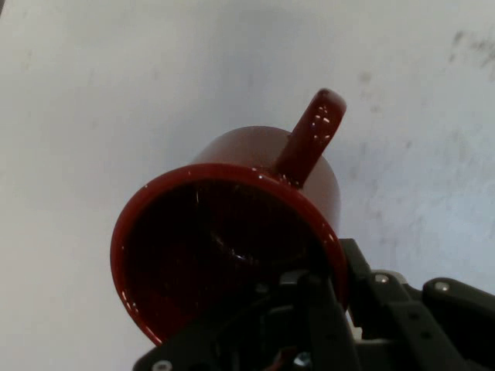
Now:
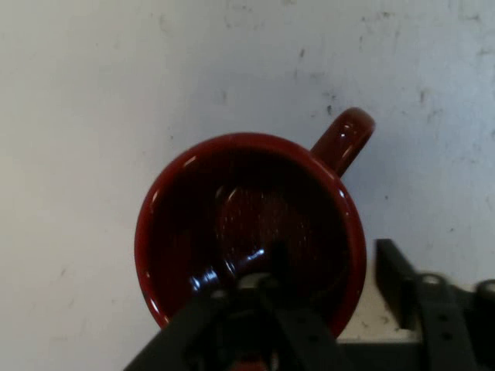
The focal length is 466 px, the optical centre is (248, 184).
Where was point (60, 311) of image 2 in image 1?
out of view
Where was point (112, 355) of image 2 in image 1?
out of view
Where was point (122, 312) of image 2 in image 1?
out of view
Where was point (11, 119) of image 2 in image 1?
out of view
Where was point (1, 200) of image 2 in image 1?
out of view
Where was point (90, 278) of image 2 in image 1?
out of view
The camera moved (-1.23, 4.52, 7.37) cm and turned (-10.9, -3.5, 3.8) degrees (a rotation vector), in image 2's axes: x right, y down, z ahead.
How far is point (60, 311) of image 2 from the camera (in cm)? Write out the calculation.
Match in image 1: out of view, so can't triangulate
Depth by eye ≈ 31.9 cm
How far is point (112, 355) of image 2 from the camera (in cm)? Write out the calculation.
Match in image 1: out of view, so can't triangulate
Depth by eye ≈ 30.8 cm
